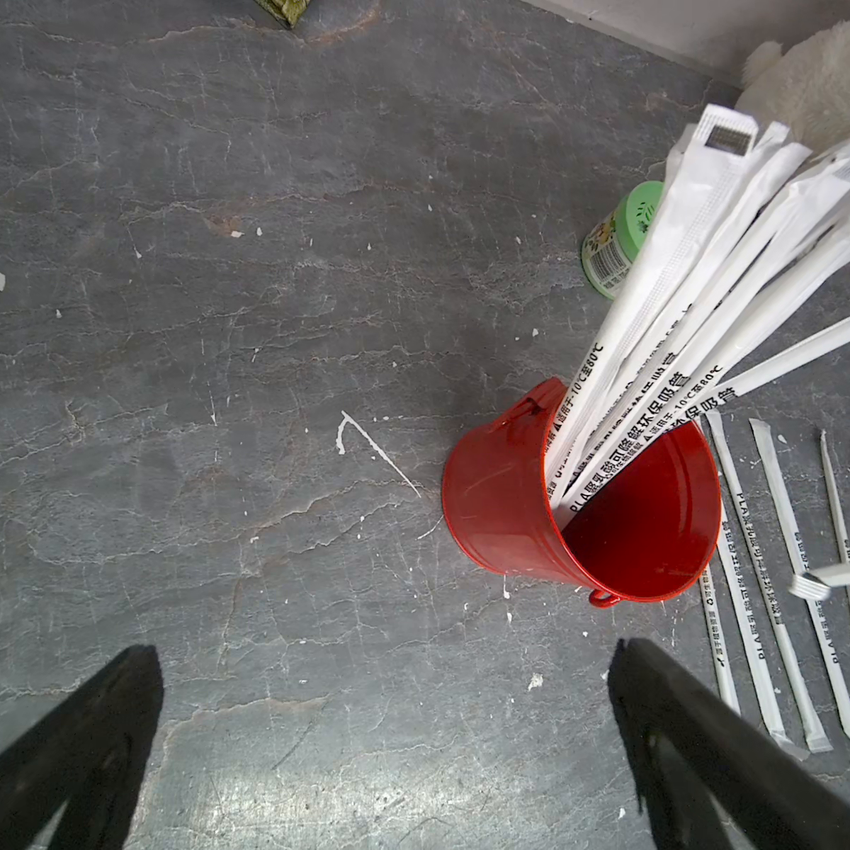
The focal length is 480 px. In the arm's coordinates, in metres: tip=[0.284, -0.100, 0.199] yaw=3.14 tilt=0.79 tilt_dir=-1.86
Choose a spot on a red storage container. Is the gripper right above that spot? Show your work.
Red storage container: pixel (511, 501)
Spot straight below the gripper: (298, 596)
Error right in the image ≈ 0.087 m
Error up in the image ≈ 0.043 m
Image right, in the arm's axes = (cos(yaw), sin(yaw)) = (cos(3.14), sin(3.14)) = (-1.000, 0.002)
Image up, in the arm's axes = (-sin(yaw), cos(yaw)) = (-0.002, -1.000)
Move = error right × image right + error up × image up = 0.087 × (-1.000, 0.002) + 0.043 × (-0.002, -1.000) = (-0.087, -0.043) m
Target = tip + move = (0.284, -0.100) + (-0.087, -0.043) = (0.197, -0.143) m
Distance to move = √((-0.087)² + (-0.043)²) = 0.097 m
Lined up (within 0.02 m)? 0.097 ≥ 0.02, so no
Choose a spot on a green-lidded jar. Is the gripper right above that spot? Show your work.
Green-lidded jar: pixel (621, 236)
Spot straight below the gripper: (298, 596)
Error right in the image ≈ 0.207 m
Error up in the image ≈ 0.217 m
Image right, in the arm's axes = (cos(yaw), sin(yaw)) = (cos(3.14), sin(3.14)) = (-1.000, 0.002)
Image up, in the arm's axes = (-sin(yaw), cos(yaw)) = (-0.002, -1.000)
Move = error right × image right + error up × image up = 0.207 × (-1.000, 0.002) + 0.217 × (-0.002, -1.000) = (-0.207, -0.217) m
Target = tip + move = (0.284, -0.100) + (-0.207, -0.217) = (0.077, -0.317) m
Distance to move = √((-0.207)² + (-0.217)²) = 0.300 m
Lined up (within 0.02 m)? 0.300 ≥ 0.02, so no
